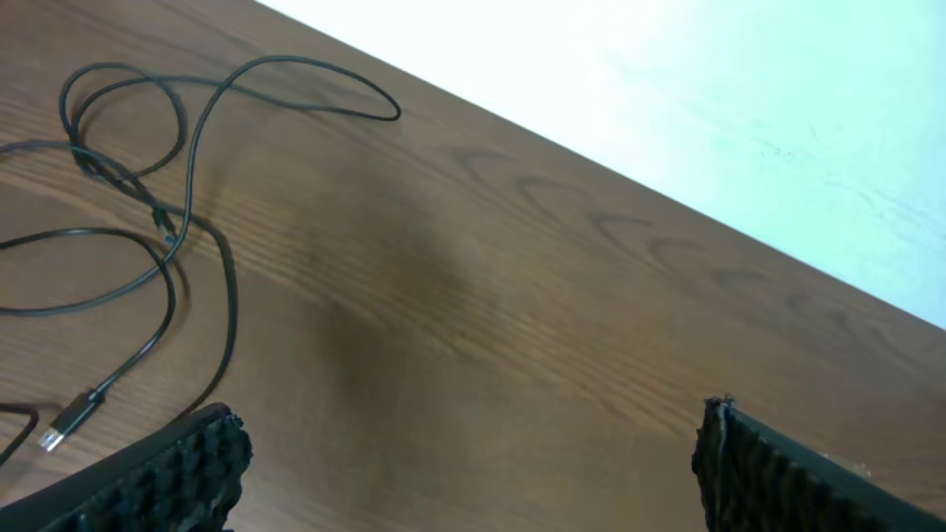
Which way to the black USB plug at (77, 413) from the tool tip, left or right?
left

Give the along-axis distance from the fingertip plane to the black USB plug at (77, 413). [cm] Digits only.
19.7

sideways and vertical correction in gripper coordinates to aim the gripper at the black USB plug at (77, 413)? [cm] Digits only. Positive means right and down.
[-29.6, 18.0]

